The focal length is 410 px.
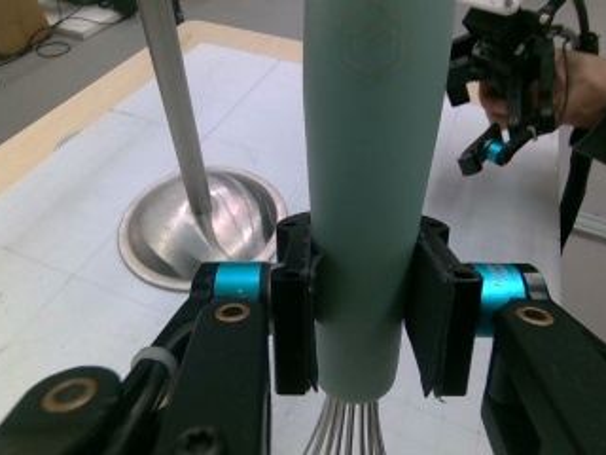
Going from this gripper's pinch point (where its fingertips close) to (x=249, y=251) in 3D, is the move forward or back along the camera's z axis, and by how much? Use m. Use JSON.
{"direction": "forward", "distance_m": 0.238}

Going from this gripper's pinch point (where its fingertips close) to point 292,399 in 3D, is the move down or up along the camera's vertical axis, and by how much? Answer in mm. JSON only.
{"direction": "down", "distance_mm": 107}

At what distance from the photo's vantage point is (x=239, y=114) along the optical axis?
19.20 inches

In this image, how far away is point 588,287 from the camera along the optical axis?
3.582 ft

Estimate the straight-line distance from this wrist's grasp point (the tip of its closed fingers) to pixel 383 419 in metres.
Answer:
0.20

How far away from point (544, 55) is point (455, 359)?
309 millimetres

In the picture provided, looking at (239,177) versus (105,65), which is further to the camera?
(105,65)

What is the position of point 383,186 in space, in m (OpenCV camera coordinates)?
(0.015, -0.008, 0.078)

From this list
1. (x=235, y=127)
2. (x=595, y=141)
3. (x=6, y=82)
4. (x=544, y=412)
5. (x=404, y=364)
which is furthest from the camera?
(x=6, y=82)

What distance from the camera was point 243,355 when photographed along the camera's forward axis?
59 mm

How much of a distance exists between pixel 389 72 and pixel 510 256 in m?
0.34

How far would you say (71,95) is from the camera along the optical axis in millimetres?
1625

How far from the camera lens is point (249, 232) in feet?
1.20

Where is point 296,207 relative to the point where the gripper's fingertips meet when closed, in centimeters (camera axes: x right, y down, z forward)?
(-2.0, -2.6, 27.5)

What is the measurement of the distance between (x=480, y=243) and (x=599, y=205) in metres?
1.20

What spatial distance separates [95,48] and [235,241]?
1928mm

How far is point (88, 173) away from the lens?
16.40 inches

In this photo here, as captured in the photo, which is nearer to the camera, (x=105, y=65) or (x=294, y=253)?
(x=294, y=253)

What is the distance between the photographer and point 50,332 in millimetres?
305

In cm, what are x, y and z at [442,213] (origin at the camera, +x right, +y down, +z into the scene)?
(13.3, -1.4, 38.8)

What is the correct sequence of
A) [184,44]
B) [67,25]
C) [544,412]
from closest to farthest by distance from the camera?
[544,412] → [184,44] → [67,25]

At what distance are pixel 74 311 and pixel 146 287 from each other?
0.175 ft

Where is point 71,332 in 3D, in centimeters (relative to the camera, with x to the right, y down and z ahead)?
(-16.9, 7.7, 30.5)

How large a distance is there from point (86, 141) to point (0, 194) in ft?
0.32

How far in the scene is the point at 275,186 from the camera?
16.07 inches

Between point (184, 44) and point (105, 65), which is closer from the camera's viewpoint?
point (184, 44)

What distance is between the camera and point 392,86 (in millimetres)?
69
